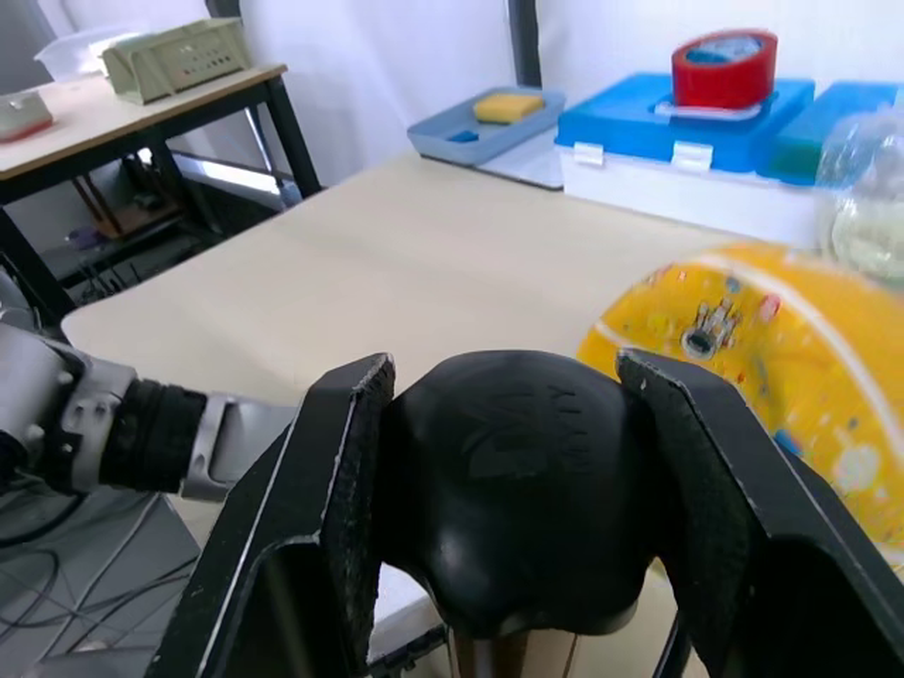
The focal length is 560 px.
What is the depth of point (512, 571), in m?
0.066
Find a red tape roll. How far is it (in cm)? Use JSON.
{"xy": [723, 69], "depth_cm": 52.4}
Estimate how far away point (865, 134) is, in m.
0.419
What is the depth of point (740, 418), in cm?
6.8
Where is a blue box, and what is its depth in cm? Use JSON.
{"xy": [431, 133], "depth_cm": 85.5}
